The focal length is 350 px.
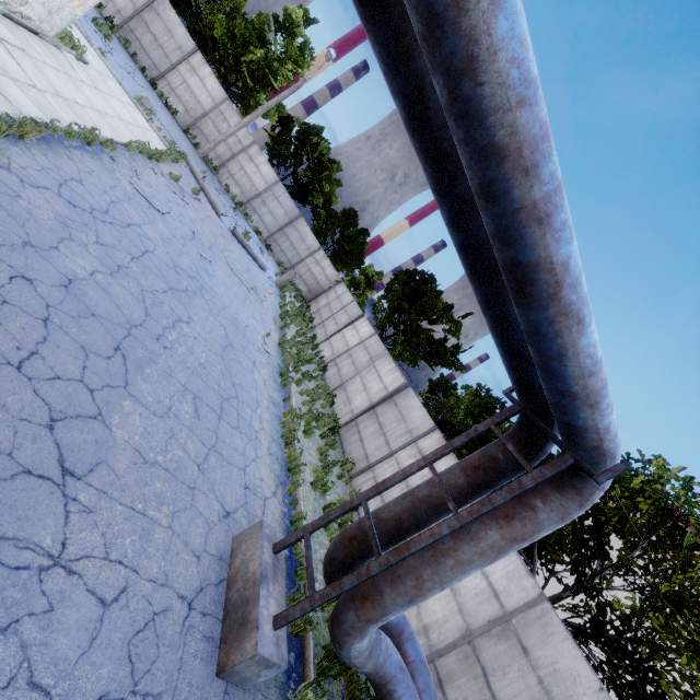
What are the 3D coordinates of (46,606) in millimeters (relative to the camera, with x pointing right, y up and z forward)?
(-2588, -2187, 2984)

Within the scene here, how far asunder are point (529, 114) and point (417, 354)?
21720 millimetres

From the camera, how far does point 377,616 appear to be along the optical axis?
14.6ft

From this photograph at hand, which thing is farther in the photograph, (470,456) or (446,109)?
(470,456)

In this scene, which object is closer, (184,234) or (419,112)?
(419,112)

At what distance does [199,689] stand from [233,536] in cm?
192

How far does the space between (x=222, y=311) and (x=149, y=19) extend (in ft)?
74.9

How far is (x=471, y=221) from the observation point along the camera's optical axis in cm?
334

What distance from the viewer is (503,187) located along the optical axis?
245cm

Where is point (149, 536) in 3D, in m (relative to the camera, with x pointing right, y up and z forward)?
(-2.43, -2.26, 4.23)

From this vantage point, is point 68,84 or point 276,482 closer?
point 276,482

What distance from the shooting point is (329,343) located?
22.4m

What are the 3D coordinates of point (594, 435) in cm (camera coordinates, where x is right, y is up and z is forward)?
(259, -91, 371)

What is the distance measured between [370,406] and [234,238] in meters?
11.5

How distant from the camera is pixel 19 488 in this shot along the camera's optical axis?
329cm

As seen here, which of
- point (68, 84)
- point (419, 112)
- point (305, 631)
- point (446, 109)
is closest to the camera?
point (446, 109)

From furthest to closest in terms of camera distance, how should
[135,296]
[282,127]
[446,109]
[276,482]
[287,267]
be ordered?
[282,127] > [287,267] > [276,482] > [135,296] > [446,109]

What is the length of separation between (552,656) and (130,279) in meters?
11.1

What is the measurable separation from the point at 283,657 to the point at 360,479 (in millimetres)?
8538

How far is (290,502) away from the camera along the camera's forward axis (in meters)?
7.73

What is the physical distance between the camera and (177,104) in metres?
23.1

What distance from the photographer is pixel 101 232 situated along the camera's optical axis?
7.11 meters

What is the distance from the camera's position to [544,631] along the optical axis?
23.0 ft
